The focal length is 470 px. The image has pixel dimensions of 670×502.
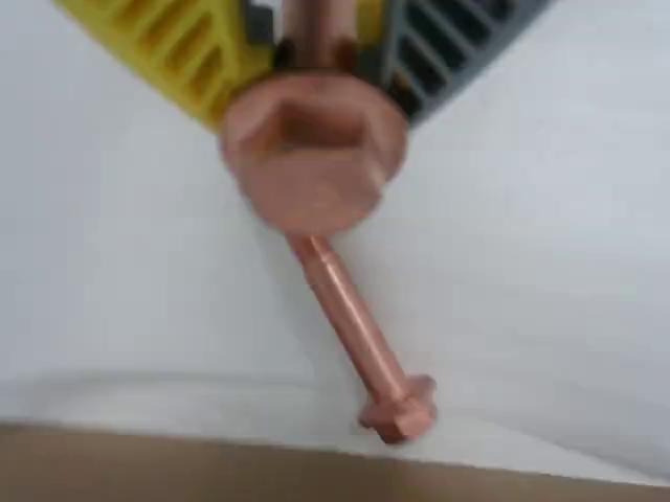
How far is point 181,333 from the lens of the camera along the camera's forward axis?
0.695 feet

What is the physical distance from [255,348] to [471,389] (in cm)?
9.5

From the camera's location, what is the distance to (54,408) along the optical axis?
197 mm

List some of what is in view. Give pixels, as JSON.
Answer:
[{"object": "bolt", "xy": [314, 156]}]

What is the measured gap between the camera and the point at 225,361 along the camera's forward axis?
0.693 feet

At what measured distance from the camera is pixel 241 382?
0.21 metres

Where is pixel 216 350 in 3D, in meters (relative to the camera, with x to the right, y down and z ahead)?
(-0.048, 0.047, 0.212)

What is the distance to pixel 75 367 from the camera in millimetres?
203

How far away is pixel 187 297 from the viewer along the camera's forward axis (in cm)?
21.4

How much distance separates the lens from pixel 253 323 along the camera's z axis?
0.21 metres

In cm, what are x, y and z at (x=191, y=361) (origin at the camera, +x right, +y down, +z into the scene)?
(-5.8, 5.1, 21.0)

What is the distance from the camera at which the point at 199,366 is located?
0.21 m
